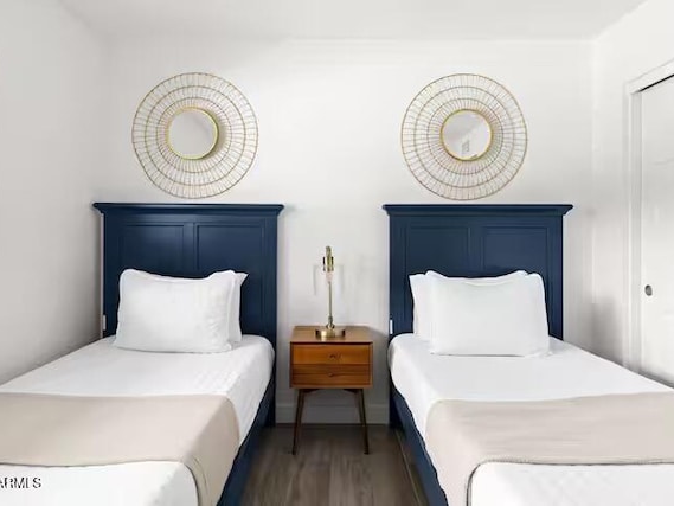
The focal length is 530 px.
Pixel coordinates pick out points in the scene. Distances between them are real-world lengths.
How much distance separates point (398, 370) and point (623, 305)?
135 centimetres

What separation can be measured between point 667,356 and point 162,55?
132 inches

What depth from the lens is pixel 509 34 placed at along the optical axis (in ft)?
10.6

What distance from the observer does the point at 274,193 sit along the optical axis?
10.9 feet

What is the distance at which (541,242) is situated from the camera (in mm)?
3272

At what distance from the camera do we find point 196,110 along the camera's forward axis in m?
3.29

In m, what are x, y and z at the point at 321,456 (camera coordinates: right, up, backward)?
(-0.08, -1.10, -2.84)

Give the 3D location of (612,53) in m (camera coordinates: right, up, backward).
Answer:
(1.62, 1.17, -3.10)

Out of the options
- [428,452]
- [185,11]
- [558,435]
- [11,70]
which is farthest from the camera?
[185,11]

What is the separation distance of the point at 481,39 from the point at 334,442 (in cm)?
260

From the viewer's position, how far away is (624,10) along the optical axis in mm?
2874

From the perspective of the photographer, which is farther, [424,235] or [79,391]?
[424,235]

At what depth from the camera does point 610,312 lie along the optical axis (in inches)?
124

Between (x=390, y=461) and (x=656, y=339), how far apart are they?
1533 mm

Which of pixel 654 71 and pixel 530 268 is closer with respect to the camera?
pixel 654 71

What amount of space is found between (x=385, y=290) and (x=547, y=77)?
169 centimetres

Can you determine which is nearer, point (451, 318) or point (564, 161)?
point (451, 318)

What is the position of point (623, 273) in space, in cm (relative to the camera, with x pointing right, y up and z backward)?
(161, -11, -297)

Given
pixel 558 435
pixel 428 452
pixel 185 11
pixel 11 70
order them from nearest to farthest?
pixel 558 435
pixel 428 452
pixel 11 70
pixel 185 11

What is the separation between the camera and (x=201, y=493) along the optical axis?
1424mm

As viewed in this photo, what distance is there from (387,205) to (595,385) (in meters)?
1.52

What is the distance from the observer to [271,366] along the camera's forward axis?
3.11m

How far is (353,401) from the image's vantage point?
3317 millimetres
